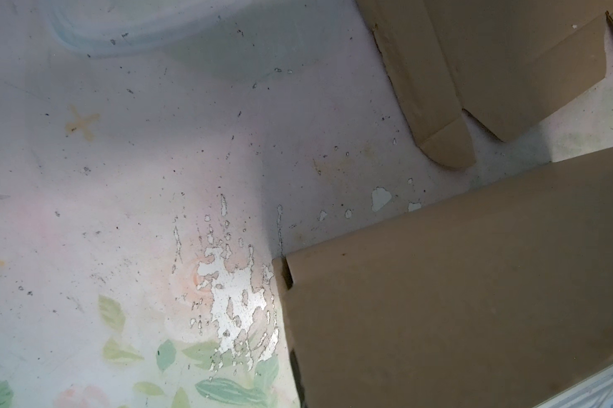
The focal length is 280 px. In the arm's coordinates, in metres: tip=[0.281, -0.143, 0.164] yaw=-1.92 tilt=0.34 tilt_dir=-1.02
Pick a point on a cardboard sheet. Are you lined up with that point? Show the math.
Cardboard sheet: at (491, 37)
Spot straight below the gripper: (278, 263)
Gap right in the image ~ 0.187 m
Gap up in the image ~ 0.179 m
Image right, in the arm's axes = (cos(yaw), sin(yaw)) = (cos(-1.92), sin(-1.92)) = (-0.342, -0.940)
Image up, in the arm's axes = (-sin(yaw), cos(yaw)) = (0.940, -0.342)
Move = gap right * image right + gap up * image up = 0.187 * (-0.342, -0.940) + 0.179 * (0.940, -0.342) = (0.104, -0.237) m
Goal = tip + move = (0.281, -0.143) + (0.104, -0.237) = (0.385, -0.380) m
Distance to move = sqrt(0.104**2 + (-0.237)**2) = 0.259 m
Lined up (within 0.02 m)? 0.259 >= 0.02, so no
